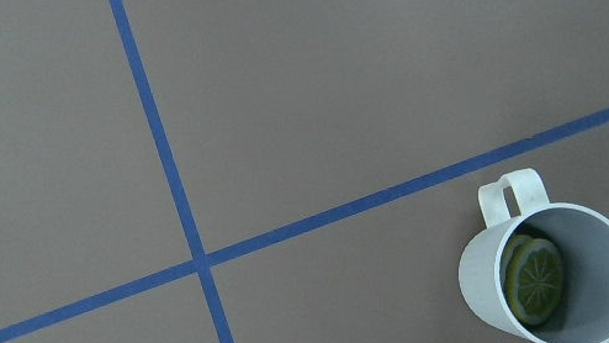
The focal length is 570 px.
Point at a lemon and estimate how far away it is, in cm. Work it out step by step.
Position in the image: (535, 268)
Endpoints: (534, 238), (534, 325)
Size in the image = 325 − 238 = 87 px
Actual size ≈ 6.0 cm
Distance from the camera = focal length × actual size ÷ size in the image = 570 × 6.0 ÷ 87 = 39.3 cm
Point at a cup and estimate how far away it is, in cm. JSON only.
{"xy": [596, 311], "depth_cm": 36.9}
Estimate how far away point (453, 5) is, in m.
0.46
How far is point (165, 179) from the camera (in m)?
0.45
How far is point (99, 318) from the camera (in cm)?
43.9
